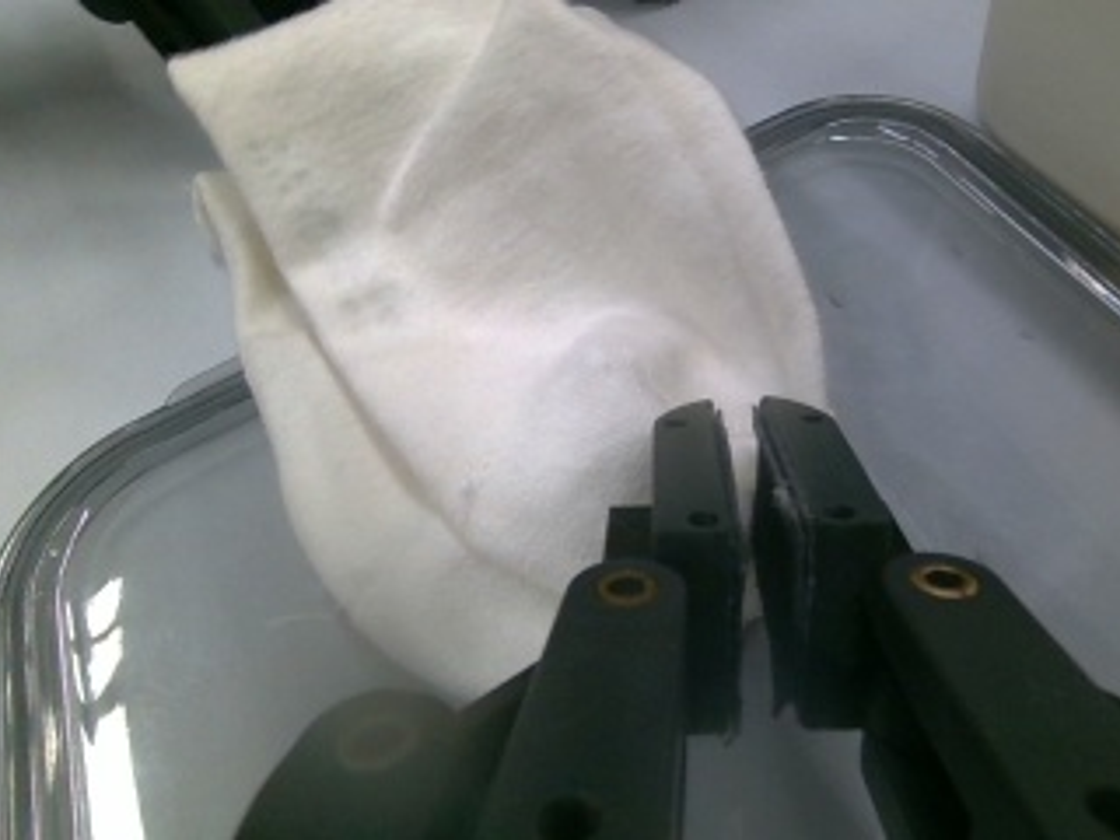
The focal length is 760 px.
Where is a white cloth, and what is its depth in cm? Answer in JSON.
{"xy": [495, 218], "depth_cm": 11.0}
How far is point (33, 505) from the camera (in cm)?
13.7
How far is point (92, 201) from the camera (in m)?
0.185
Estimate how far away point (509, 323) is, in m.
0.108
